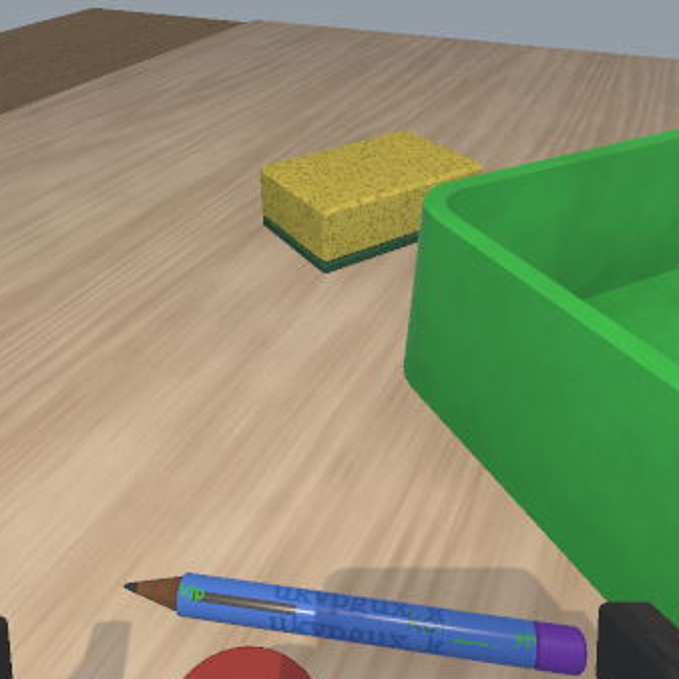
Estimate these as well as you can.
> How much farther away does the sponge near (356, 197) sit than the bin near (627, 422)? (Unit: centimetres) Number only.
15.2
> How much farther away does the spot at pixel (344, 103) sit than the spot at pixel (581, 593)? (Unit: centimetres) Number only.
35.6
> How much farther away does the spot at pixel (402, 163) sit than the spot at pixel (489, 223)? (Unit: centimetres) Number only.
10.3
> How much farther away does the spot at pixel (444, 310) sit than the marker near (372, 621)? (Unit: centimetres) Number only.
5.4
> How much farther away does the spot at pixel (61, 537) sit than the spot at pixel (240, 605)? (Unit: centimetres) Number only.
2.7
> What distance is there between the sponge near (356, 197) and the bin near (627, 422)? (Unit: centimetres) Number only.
18.7
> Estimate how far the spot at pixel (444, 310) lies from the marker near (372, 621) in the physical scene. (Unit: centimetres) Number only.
10.3
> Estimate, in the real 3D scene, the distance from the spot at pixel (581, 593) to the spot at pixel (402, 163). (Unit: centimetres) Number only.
23.6
